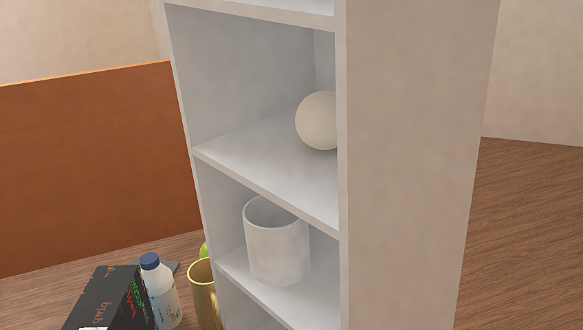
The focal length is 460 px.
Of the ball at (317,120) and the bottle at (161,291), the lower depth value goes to the ball.
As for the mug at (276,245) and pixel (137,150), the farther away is pixel (137,150).
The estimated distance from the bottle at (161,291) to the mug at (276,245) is 11.3 inches.
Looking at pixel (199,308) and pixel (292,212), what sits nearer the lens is pixel (292,212).
